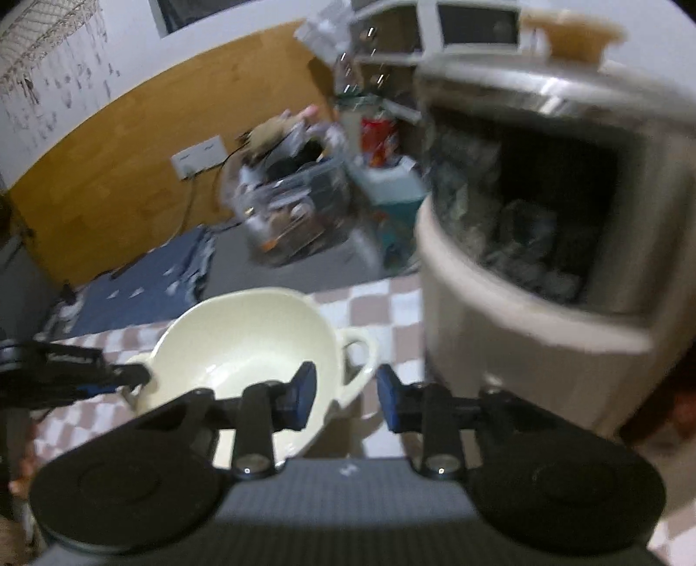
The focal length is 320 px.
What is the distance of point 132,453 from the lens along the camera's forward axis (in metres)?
0.05

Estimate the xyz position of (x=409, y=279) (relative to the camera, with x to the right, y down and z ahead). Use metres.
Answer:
(0.057, -0.019, 0.306)

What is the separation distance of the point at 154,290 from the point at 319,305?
24.87 inches

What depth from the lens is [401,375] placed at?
232 mm

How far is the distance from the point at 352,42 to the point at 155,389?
66.1 centimetres

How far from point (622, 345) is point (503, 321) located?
1.26 inches

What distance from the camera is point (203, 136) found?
804 millimetres

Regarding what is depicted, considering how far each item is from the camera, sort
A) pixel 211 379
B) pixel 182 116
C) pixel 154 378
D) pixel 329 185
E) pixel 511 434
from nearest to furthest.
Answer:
pixel 511 434 < pixel 154 378 < pixel 211 379 < pixel 329 185 < pixel 182 116

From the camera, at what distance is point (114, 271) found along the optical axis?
3.145 ft

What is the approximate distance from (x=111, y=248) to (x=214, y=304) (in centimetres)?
104.3

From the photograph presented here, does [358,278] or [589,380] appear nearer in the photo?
[589,380]

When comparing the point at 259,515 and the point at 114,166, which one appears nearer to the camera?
the point at 259,515

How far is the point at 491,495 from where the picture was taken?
0.04 meters

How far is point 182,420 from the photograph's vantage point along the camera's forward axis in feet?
0.24

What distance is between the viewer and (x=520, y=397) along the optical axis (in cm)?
8.1

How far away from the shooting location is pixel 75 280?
0.96m

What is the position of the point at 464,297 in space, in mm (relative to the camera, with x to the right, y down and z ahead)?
(31, 0, 82)
